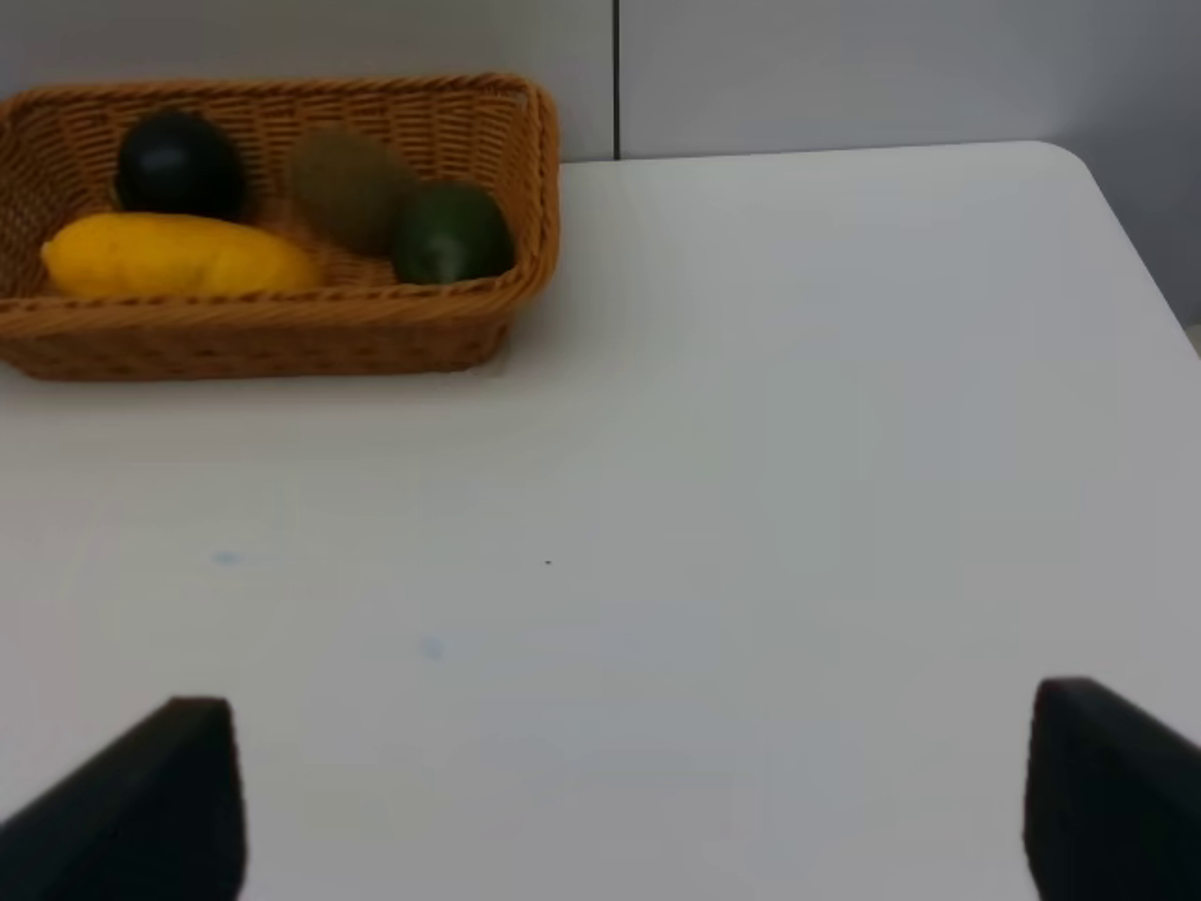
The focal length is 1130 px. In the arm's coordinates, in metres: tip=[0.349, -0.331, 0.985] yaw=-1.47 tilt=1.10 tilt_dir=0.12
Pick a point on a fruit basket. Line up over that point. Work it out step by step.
Fruit basket: pixel (284, 338)
Going straight down, the gripper lands: below the picture
Gap right in the picture ≈ -0.144 m
Gap up in the picture ≈ 0.302 m
Picture right, in the arm's axes = (cos(yaw), sin(yaw)) = (cos(-1.47), sin(-1.47)) = (0.101, -0.995)
Picture up, in the arm's axes = (-sin(yaw), cos(yaw)) = (0.995, 0.101)
Move = gap right · picture right + gap up · picture up = -0.144 · (0.101, -0.995) + 0.302 · (0.995, 0.101) = (0.286, 0.174) m
New position = tip + move = (0.349, -0.331) + (0.286, 0.174) = (0.635, -0.157) m
Distance to move = √(0.286² + 0.174²) = 0.335 m
Lined up before the move (within 0.02 m)? 0.335 ≥ 0.02, so no
